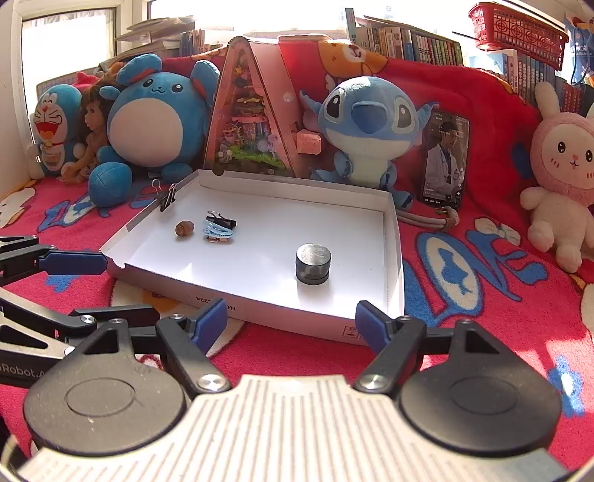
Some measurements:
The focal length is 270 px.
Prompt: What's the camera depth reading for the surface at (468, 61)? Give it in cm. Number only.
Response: 39.0

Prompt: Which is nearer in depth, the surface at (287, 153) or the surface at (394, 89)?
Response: surface at (394, 89)

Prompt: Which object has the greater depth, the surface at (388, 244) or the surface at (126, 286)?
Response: surface at (388, 244)

